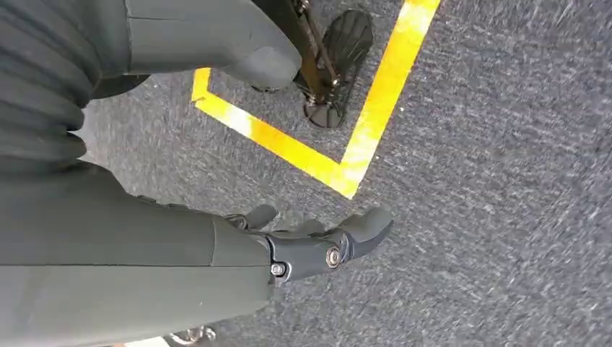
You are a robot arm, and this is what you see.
The photo places pixel (512, 210) at a depth of 51 centimetres.
Of pixel (507, 15) and pixel (409, 33), the one farther from the camera is pixel (409, 33).
Of pixel (143, 124) and pixel (585, 146), the more distant from the viewpoint is pixel (143, 124).
From where the picture was taken, pixel (437, 70) is about 53 centimetres away.
The actual distance between pixel (545, 162) and pixel (437, 70) is close to 22 centimetres.
Looking through the camera, pixel (545, 162) is about 47 centimetres away.
The distance of pixel (512, 210) from pixel (143, 124) is about 108 centimetres.
